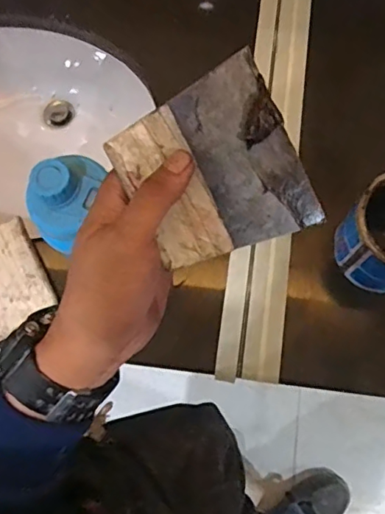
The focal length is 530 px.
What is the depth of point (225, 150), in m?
0.299
